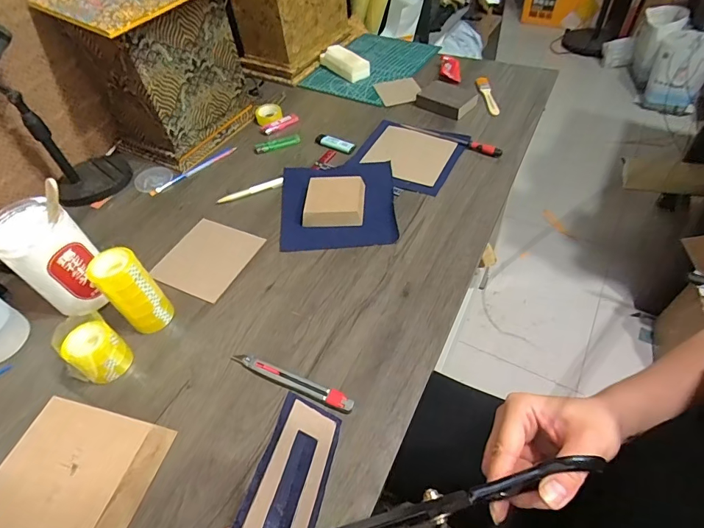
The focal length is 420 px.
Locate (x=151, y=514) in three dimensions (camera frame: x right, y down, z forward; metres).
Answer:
(-0.191, 0.238, 0.402)

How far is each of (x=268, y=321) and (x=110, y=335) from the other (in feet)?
0.581

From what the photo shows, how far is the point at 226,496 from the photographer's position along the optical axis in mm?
406

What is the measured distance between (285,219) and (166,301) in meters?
0.212

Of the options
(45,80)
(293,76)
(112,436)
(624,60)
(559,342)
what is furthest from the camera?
(624,60)

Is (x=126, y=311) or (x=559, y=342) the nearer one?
(x=126, y=311)

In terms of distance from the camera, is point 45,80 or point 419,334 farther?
point 45,80

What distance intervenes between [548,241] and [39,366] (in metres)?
1.509

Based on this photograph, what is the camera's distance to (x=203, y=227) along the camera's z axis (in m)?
0.647

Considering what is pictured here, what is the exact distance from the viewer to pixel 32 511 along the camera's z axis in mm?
380

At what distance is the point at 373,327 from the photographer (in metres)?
0.510

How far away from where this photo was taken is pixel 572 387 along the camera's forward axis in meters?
1.163

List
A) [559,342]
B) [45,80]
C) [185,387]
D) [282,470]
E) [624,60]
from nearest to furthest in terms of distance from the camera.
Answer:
1. [282,470]
2. [185,387]
3. [45,80]
4. [559,342]
5. [624,60]

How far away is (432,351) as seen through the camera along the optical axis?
48.9cm

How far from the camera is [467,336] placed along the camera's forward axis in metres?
1.280

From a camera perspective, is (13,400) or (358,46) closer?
(13,400)

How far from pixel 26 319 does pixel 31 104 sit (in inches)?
14.40

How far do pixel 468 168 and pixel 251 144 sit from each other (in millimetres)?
398

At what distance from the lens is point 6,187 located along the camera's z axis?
0.692m

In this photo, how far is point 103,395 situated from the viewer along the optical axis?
487 mm

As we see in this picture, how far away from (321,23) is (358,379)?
32.76 inches

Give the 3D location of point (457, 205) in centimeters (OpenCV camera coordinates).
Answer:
(16.2, -9.0, 63.2)

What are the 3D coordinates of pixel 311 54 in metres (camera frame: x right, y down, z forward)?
(-0.091, -0.474, 0.941)
